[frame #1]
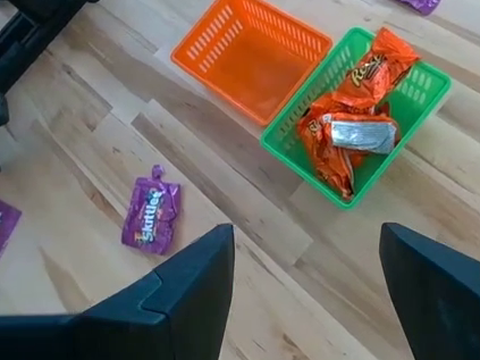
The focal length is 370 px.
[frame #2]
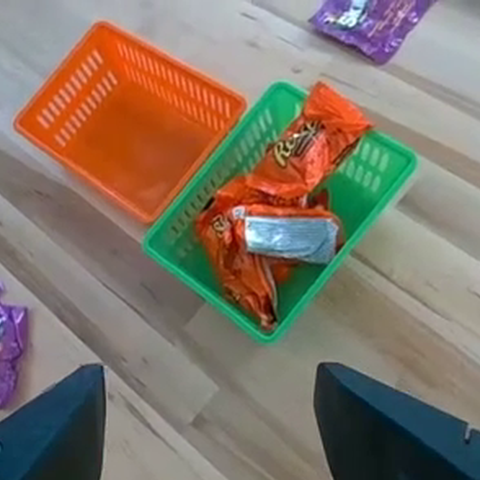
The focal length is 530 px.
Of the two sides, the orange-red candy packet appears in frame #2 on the right.
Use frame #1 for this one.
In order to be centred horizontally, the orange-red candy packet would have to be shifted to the left.
